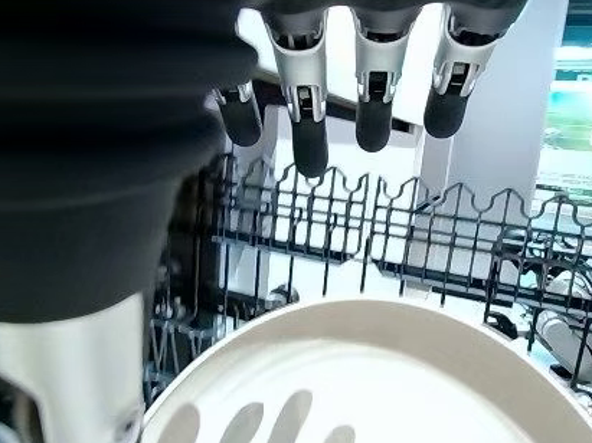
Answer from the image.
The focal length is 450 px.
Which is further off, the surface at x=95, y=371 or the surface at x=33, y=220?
the surface at x=95, y=371
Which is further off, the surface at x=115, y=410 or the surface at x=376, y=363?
the surface at x=376, y=363
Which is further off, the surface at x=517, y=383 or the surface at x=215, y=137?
the surface at x=517, y=383
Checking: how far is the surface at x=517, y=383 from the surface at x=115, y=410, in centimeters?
around 13.6 centimetres
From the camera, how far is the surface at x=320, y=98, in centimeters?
around 18.1 centimetres
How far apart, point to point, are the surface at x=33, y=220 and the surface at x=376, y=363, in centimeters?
around 15.2 centimetres
